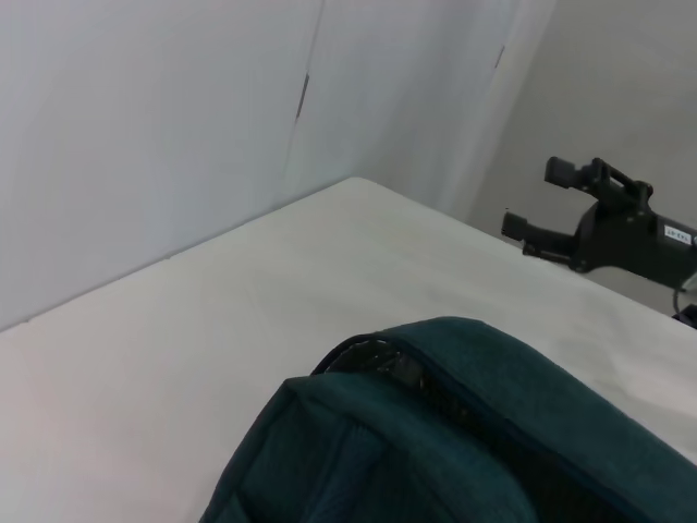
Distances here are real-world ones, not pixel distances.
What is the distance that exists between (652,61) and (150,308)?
1460 millimetres

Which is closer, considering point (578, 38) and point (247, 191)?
point (247, 191)

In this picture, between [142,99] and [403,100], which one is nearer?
[142,99]

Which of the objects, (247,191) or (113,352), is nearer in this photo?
(113,352)

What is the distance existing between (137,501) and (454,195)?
1.31 m

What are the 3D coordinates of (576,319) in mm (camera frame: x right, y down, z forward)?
(251, 59, 713)

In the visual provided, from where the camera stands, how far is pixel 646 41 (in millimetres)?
1560

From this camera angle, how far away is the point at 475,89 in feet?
4.18

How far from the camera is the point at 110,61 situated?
0.42m

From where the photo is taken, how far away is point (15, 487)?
0.35m

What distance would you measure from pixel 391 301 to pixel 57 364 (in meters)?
0.31

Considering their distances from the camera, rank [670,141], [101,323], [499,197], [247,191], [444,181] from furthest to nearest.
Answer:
[499,197], [670,141], [444,181], [247,191], [101,323]

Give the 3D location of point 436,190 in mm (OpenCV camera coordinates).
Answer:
(196, -154, 1370)

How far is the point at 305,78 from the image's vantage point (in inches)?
25.71

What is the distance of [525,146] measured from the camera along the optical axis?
5.825ft

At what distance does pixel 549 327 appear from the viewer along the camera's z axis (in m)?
0.68

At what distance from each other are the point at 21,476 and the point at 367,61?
1.864 ft

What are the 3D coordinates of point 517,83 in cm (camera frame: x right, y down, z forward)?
(43.1, -44.4, 163.3)

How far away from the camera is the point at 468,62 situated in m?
1.13

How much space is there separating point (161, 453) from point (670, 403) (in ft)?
1.53

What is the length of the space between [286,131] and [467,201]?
46.74 inches

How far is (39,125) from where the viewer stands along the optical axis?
1.294 ft

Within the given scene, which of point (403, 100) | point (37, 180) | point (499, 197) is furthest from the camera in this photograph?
point (499, 197)
